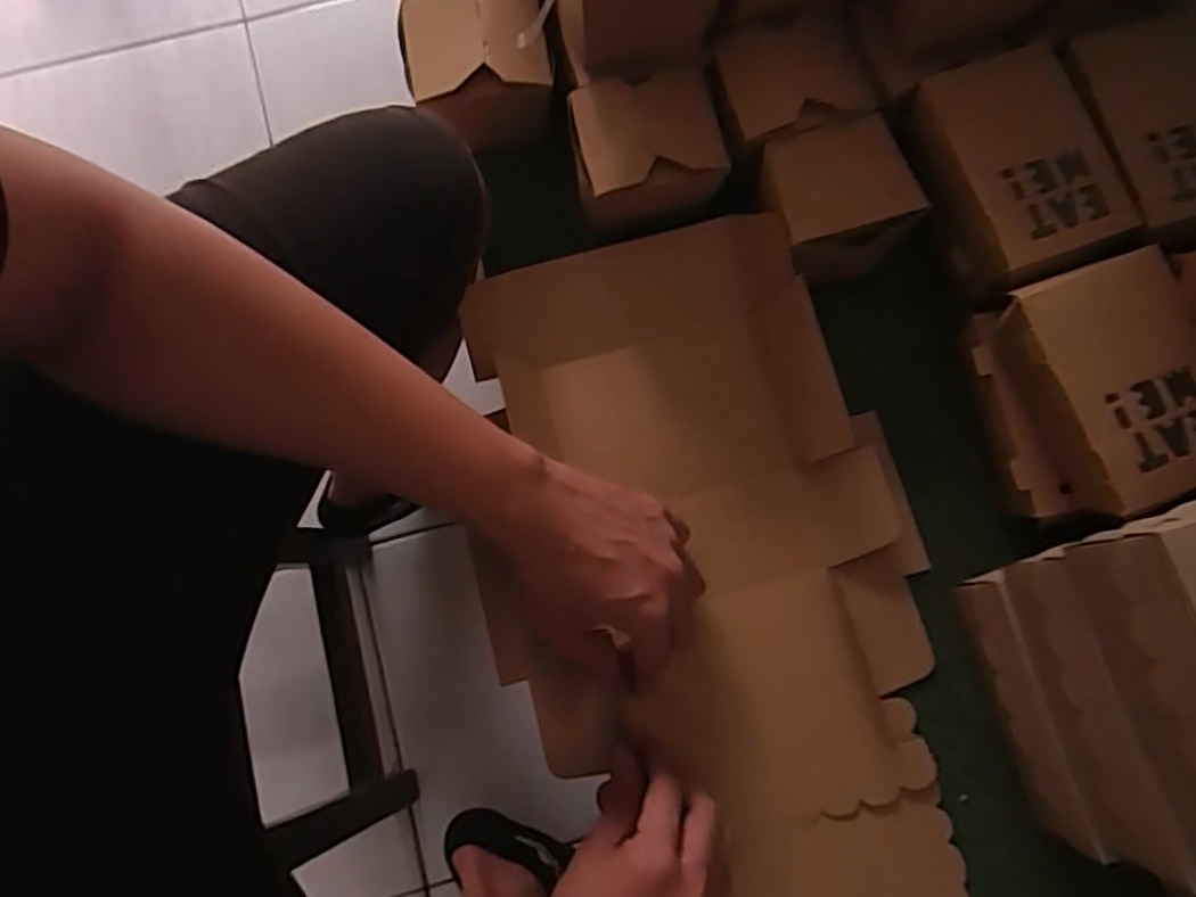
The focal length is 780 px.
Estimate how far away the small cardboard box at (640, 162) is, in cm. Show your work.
Edges: (576, 165), (720, 129)
Physical size ≈ 10.6 cm
Size in pixels = √((720 − 576)² + (165 − 129)²) = 148 px
Depth = focal length × physical size / size in pixels = 780 × 10.6 / 148 = 55.9 cm
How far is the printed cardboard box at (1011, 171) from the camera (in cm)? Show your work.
Edges: (975, 62), (1059, 272)
Physical size ≈ 15.4 cm
Size in pixels = √((1059 − 975)² + (272 − 62)²) = 226 px
Depth = focal length × physical size / size in pixels = 780 × 15.4 / 226 = 53.2 cm
